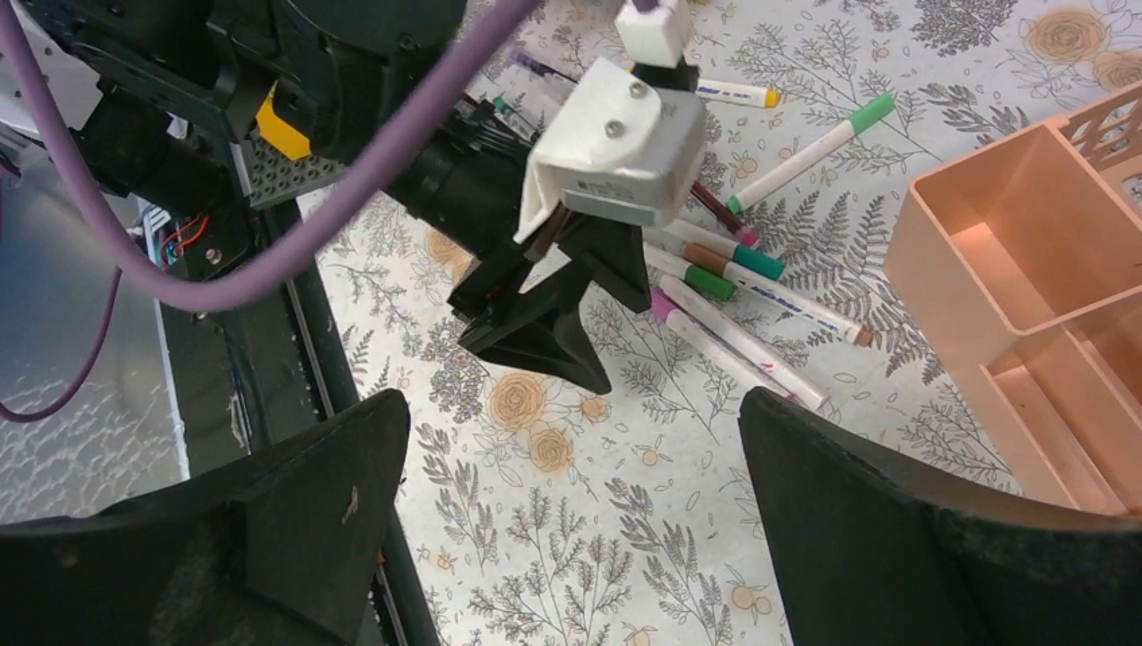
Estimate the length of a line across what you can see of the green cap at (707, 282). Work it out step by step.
True size ≈ 3.2 cm
Edge pixels: (686, 272), (732, 295)
Apparent size = √((732 − 686)² + (295 − 272)²) = 51 px
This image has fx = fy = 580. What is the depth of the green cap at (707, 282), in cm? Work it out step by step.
Depth = focal length × true size / apparent size = 580 × 3.2 / 51 = 36.4 cm
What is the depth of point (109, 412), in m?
0.510
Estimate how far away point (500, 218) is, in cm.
24.6
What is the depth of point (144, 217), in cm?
59.0
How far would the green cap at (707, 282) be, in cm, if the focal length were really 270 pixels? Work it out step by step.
Depth = focal length × true size / apparent size = 270 × 3.2 / 51 = 16.9 cm
